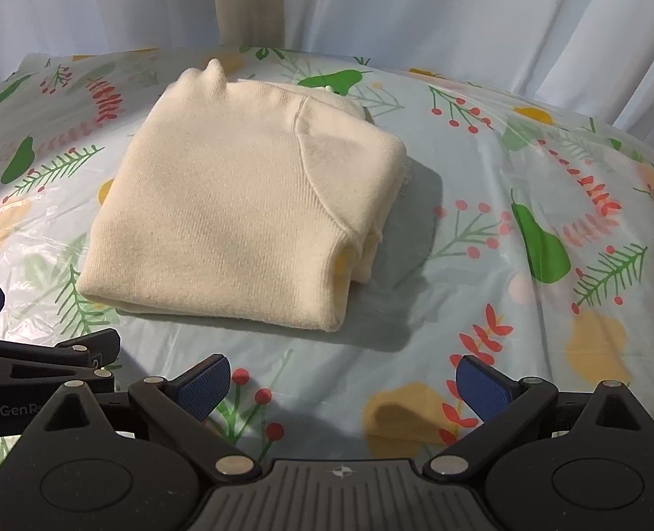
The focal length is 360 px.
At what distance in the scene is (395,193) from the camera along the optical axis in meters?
0.27

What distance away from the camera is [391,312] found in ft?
0.81

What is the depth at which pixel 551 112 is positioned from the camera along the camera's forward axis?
42.5 centimetres

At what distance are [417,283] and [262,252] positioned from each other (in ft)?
0.38

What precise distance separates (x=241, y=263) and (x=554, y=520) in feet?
0.66

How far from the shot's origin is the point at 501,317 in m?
0.25

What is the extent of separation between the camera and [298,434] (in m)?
0.20

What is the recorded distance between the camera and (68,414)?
0.07m

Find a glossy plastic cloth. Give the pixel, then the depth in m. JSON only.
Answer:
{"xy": [533, 284], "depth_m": 0.267}

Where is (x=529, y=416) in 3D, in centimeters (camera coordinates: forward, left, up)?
(6.8, -4.5, -3.4)

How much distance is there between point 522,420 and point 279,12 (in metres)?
0.54

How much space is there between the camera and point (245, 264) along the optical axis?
21.5cm

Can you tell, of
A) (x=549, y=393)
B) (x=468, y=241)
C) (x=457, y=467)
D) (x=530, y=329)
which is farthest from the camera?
(x=468, y=241)

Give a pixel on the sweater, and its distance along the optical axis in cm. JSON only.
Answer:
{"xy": [239, 206], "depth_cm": 23.5}

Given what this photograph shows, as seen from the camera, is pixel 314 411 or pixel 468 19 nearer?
pixel 314 411

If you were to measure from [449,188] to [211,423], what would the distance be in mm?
273

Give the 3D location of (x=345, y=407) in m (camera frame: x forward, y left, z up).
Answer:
(0.214, -0.011, -0.088)

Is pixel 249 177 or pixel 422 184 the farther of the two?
pixel 422 184

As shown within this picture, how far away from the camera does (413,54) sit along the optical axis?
462 mm
